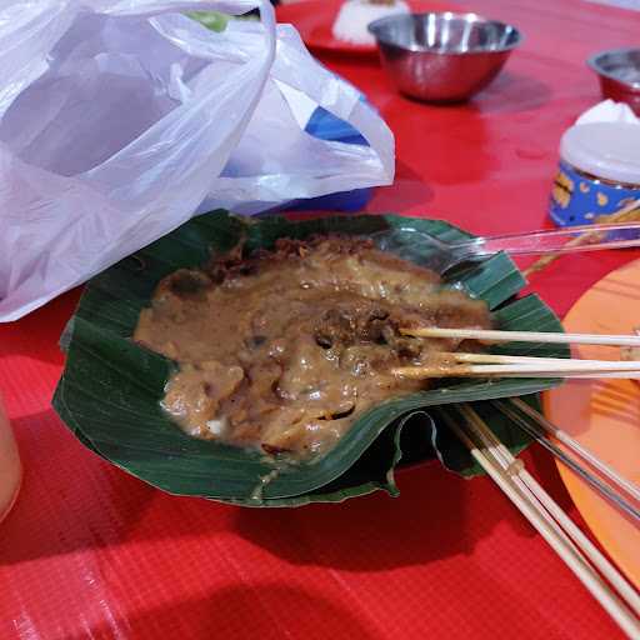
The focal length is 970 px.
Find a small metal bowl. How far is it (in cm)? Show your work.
Location: (443, 53)
Edge pixels: (380, 53), (509, 54)
Apparent span = sqrt((509 - 380)^2 + (54 - 53)^2) = 129 px
True span: about 10.4 cm
Distance from the camera = focal length * true span / apparent span = 970 * 10.4 / 129 = 78.2 cm
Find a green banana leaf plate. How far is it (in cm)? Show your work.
Location: (248, 478)
Edge pixels: (60, 380), (566, 354)
Apparent span = sqrt((566 - 60)^2 + (380 - 354)^2) = 507 px
True span: about 22.3 cm
Distance from the camera = focal length * true span / apparent span = 970 * 22.3 / 507 = 42.7 cm
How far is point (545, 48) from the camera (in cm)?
93.7
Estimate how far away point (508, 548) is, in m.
0.417
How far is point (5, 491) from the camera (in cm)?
42.2
